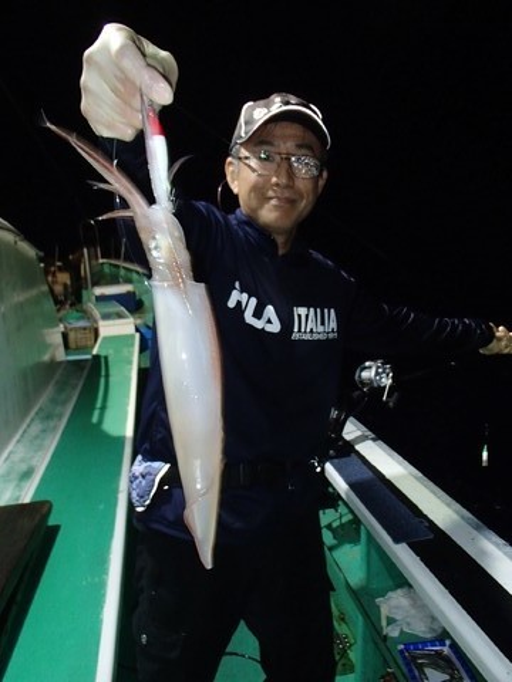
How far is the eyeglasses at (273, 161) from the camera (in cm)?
99.0
